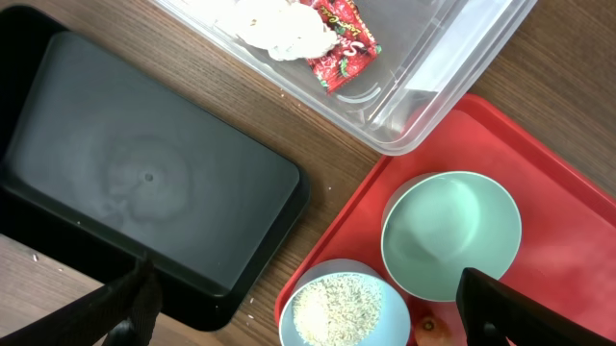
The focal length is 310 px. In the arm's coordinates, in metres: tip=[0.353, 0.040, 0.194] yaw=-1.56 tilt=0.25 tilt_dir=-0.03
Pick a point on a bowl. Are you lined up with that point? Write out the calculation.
Bowl: pixel (452, 222)
Going straight down, the gripper lands at: (305, 165)
Gap right in the image ~ 0.146 m
Gap up in the image ~ -0.056 m
Image right, in the arm's axes = (cos(yaw), sin(yaw)) = (cos(-1.56), sin(-1.56)) = (0.011, -1.000)
Image up, in the arm's axes = (-sin(yaw), cos(yaw)) = (1.000, 0.011)
Move = gap right * image right + gap up * image up = 0.146 * (0.011, -1.000) + (-0.056) * (1.000, 0.011) = (-0.054, -0.147) m
New position = tip + move = (0.353, 0.040) + (-0.054, -0.147) = (0.299, -0.107) m
Length of the move = sqrt((-0.054)**2 + (-0.147)**2) = 0.157 m
Lined up (within 0.02 m)? 0.157 >= 0.02, so no
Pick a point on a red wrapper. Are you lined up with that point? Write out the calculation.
Red wrapper: pixel (337, 67)
Going straight down, the gripper lands at: (305, 165)
Gap right in the image ~ 0.025 m
Gap up in the image ~ 0.087 m
Image right, in the arm's axes = (cos(yaw), sin(yaw)) = (cos(-1.56), sin(-1.56)) = (0.011, -1.000)
Image up, in the arm's axes = (-sin(yaw), cos(yaw)) = (1.000, 0.011)
Move = gap right * image right + gap up * image up = 0.025 * (0.011, -1.000) + 0.087 * (1.000, 0.011) = (0.087, -0.024) m
New position = tip + move = (0.353, 0.040) + (0.087, -0.024) = (0.440, 0.016) m
Length of the move = sqrt(0.087**2 + (-0.024)**2) = 0.090 m
Lined up (within 0.02 m)? 0.090 >= 0.02, so no
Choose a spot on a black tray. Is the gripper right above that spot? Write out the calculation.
Black tray: pixel (136, 181)
Going straight down, the gripper lands at: (305, 165)
Gap right in the image ~ -0.161 m
Gap up in the image ~ -0.016 m
Image right, in the arm's axes = (cos(yaw), sin(yaw)) = (cos(-1.56), sin(-1.56)) = (0.011, -1.000)
Image up, in the arm's axes = (-sin(yaw), cos(yaw)) = (1.000, 0.011)
Move = gap right * image right + gap up * image up = -0.161 * (0.011, -1.000) + (-0.016) * (1.000, 0.011) = (-0.018, 0.161) m
New position = tip + move = (0.353, 0.040) + (-0.018, 0.161) = (0.335, 0.201) m
Length of the move = sqrt((-0.018)**2 + 0.161**2) = 0.162 m
Lined up (within 0.02 m)? 0.162 >= 0.02, so no
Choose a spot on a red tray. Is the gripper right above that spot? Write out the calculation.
Red tray: pixel (561, 272)
Going straight down, the gripper lands at: (305, 165)
Gap right in the image ~ 0.271 m
Gap up in the image ~ -0.111 m
Image right, in the arm's axes = (cos(yaw), sin(yaw)) = (cos(-1.56), sin(-1.56)) = (0.011, -1.000)
Image up, in the arm's axes = (-sin(yaw), cos(yaw)) = (1.000, 0.011)
Move = gap right * image right + gap up * image up = 0.271 * (0.011, -1.000) + (-0.111) * (1.000, 0.011) = (-0.108, -0.272) m
New position = tip + move = (0.353, 0.040) + (-0.108, -0.272) = (0.245, -0.232) m
Length of the move = sqrt((-0.108)**2 + (-0.272)**2) = 0.293 m
Lined up (within 0.02 m)? 0.293 >= 0.02, so no
